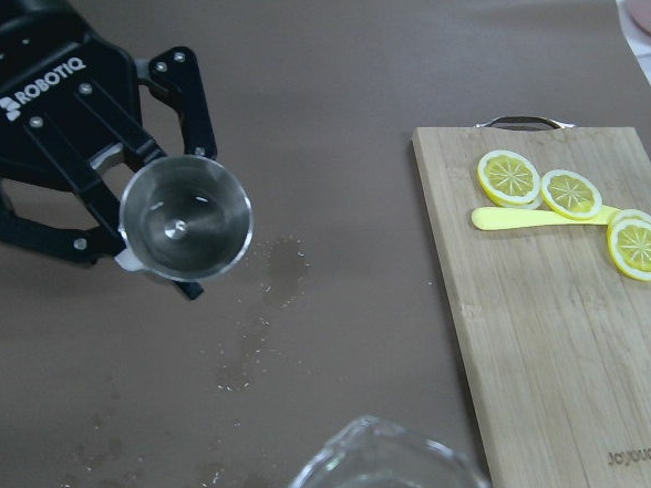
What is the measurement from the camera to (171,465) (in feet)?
1.124

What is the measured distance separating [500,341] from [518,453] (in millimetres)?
82

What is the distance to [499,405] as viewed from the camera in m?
0.374

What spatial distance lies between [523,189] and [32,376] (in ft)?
1.372

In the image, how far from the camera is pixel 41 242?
219mm

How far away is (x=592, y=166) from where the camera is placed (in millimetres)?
492

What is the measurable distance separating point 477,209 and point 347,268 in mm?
126

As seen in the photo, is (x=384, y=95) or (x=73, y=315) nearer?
(x=73, y=315)

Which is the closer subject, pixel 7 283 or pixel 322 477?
pixel 322 477

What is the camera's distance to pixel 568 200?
0.457 m

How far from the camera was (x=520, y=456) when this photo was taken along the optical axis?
360 millimetres

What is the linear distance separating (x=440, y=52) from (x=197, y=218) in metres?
0.440

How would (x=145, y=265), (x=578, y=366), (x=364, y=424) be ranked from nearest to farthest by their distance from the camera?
(x=145, y=265), (x=364, y=424), (x=578, y=366)

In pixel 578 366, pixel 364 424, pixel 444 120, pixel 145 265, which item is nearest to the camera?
pixel 145 265

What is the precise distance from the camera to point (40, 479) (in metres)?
0.328

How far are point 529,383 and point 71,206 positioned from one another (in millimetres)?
387

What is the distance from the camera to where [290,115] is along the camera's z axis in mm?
493

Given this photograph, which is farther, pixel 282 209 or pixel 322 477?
pixel 282 209

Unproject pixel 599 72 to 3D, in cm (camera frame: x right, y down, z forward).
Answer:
(31.4, -19.7, 58.3)

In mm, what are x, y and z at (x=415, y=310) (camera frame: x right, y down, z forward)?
(74, 55, 419)

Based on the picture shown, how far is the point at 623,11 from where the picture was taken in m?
0.802

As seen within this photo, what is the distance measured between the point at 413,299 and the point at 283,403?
13.5cm

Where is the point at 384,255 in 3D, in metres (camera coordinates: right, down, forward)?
(0.051, 0.010, 0.438)
